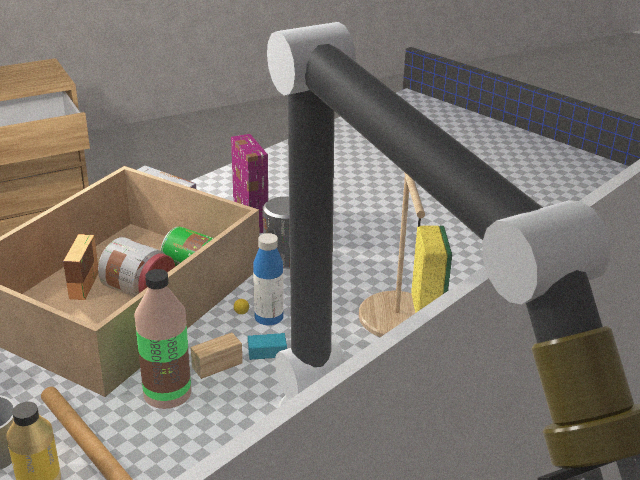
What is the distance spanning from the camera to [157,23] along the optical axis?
12.970ft

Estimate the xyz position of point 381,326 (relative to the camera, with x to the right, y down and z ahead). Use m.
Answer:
(0.098, 0.138, 1.434)

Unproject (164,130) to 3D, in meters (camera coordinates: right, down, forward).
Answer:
(-0.703, -0.495, 4.059)

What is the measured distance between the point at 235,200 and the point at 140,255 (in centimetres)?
31.8

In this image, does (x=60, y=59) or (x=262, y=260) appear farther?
(x=60, y=59)

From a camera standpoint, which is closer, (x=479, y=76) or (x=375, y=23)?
(x=479, y=76)

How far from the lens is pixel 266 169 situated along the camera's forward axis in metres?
1.630

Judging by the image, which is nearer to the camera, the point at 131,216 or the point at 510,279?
the point at 510,279

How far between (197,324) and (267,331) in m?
0.115

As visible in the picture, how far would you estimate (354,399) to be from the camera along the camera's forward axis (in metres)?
0.992

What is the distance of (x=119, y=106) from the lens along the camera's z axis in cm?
405.8

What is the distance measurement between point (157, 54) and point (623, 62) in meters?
2.553

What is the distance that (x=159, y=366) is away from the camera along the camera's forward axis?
1.241m

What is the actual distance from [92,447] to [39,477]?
80 millimetres

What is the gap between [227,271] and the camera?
1.500 m

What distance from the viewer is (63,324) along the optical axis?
127.2 centimetres

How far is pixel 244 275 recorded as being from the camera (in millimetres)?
1554
